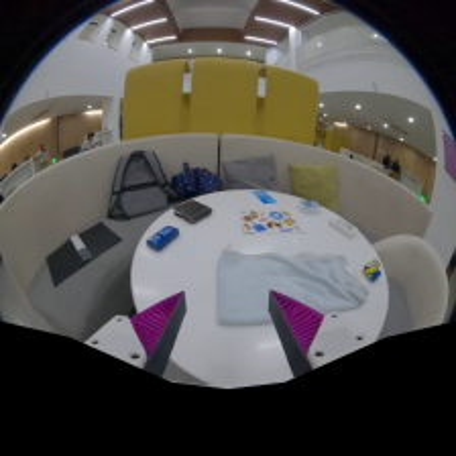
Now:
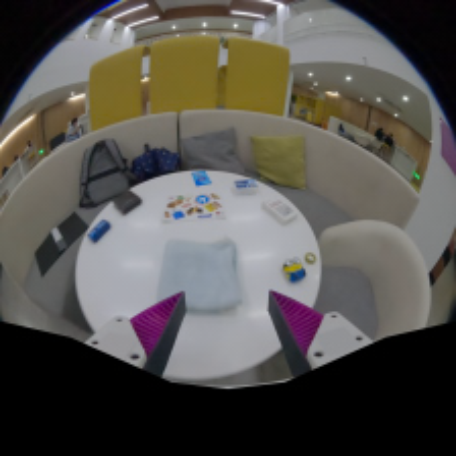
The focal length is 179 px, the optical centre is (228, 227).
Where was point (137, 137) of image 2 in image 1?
[176, 154]
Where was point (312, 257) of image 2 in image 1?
[377, 263]
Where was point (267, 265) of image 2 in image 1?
[352, 270]
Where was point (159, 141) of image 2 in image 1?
[199, 161]
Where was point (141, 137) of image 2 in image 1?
[180, 154]
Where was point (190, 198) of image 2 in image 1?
[263, 213]
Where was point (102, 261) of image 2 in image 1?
[178, 272]
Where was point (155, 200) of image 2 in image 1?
[226, 212]
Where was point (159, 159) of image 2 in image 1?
[201, 179]
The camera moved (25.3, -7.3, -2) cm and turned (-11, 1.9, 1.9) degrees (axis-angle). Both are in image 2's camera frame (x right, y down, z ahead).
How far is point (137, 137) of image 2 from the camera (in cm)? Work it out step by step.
In image 1: (176, 154)
Lens distortion: too large to triangulate
Estimated depth ≈ 112.3 cm
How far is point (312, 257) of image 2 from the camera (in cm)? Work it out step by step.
In image 1: (377, 263)
Lens distortion: too large to triangulate
Estimated depth ≈ 49.7 cm
